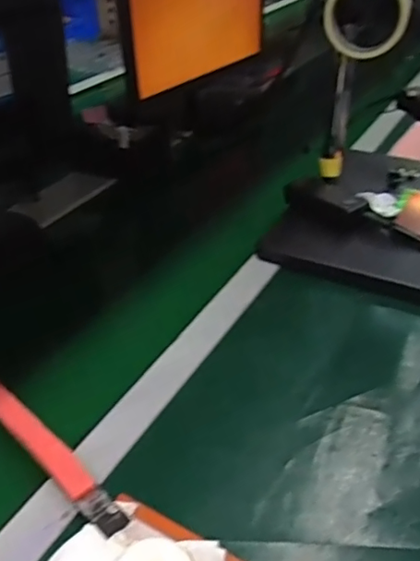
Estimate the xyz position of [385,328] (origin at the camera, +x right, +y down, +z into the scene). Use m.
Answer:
(0.196, 0.054, 0.632)

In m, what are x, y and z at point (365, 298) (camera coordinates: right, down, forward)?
(0.182, 0.022, 0.668)

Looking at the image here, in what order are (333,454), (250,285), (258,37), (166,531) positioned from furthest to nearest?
(258,37)
(250,285)
(333,454)
(166,531)

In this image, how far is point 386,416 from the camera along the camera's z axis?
507mm

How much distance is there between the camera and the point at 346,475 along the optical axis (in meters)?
0.456

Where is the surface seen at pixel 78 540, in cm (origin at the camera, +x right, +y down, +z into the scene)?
(-9.6, 19.1, 40.4)

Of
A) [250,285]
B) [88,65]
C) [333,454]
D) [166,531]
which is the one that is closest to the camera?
[166,531]

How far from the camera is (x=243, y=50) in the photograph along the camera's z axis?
1193 mm

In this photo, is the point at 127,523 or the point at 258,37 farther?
the point at 258,37

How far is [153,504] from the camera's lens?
45.3 cm

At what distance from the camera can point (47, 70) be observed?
2.395 ft

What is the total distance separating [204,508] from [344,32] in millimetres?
555

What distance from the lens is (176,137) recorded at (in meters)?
1.057

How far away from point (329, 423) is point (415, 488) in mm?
88

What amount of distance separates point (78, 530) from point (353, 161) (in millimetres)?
812

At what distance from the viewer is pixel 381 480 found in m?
0.456

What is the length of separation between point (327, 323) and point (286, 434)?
0.547ft

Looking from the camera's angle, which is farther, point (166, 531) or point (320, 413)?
point (320, 413)

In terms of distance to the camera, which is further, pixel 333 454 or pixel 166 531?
pixel 333 454

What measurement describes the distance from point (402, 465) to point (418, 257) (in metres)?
0.308

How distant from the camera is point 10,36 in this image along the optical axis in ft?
2.208

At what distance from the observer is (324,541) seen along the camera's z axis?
0.416m

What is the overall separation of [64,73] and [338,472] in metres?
0.621
